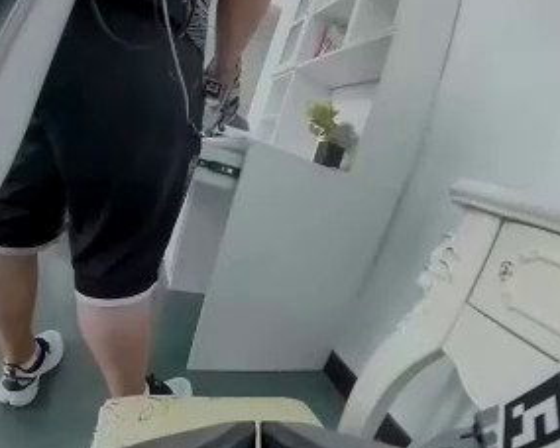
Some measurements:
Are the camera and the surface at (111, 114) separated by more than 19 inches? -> No
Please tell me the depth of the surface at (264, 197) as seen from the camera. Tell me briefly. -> Maybe 33.4 inches.
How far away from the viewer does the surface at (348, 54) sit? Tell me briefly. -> I'd estimate 46.0 inches.
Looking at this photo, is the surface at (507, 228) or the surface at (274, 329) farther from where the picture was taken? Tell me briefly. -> The surface at (274, 329), by depth.
